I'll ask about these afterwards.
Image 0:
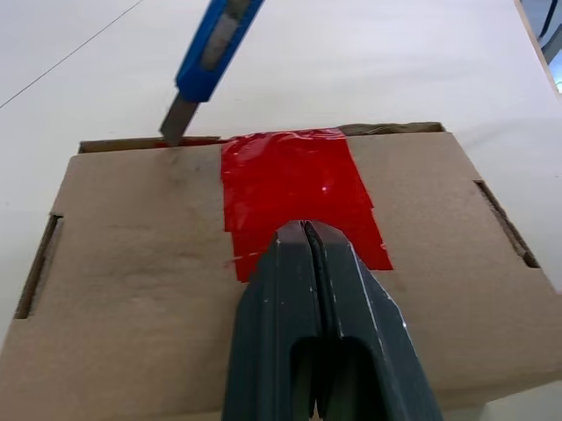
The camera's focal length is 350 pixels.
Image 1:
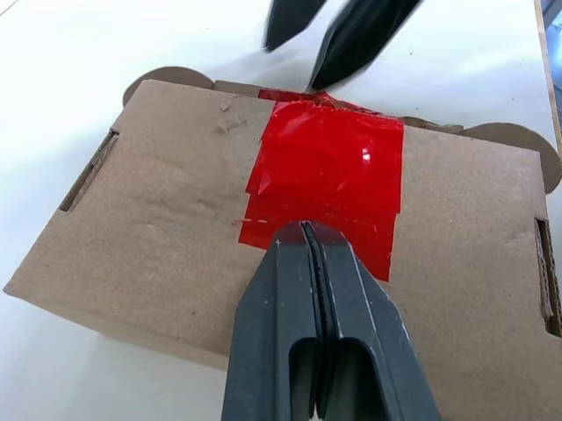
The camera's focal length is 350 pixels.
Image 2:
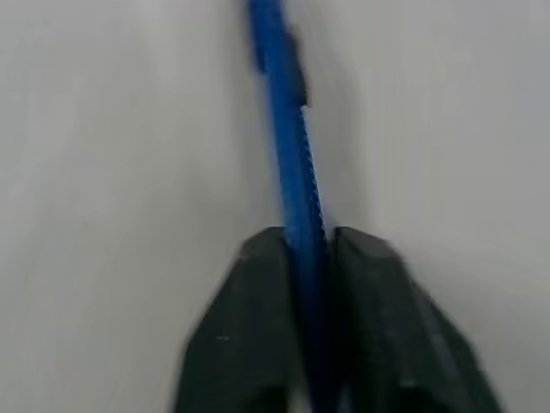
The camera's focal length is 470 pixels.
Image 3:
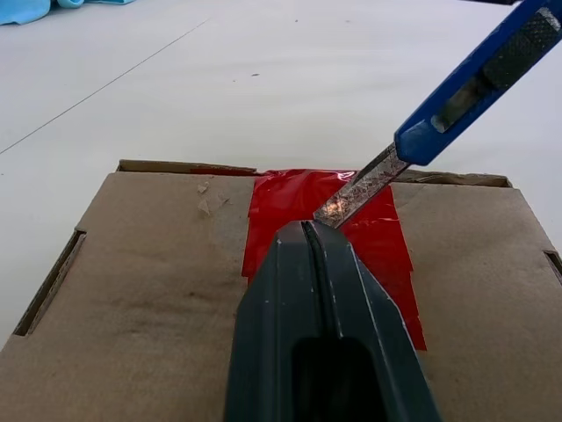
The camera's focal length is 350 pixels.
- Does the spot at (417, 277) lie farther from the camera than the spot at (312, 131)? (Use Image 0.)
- No.
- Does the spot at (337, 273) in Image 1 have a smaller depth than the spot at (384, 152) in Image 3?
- Yes.
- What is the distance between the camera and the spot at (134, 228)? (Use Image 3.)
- 11.2 cm.
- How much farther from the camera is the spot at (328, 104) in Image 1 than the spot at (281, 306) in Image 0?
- 5.8 cm.
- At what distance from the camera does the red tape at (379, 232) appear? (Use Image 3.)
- 11.1 cm.
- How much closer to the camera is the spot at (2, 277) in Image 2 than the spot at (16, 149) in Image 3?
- 13.0 cm.
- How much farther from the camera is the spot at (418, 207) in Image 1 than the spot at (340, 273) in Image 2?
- 3.1 cm.
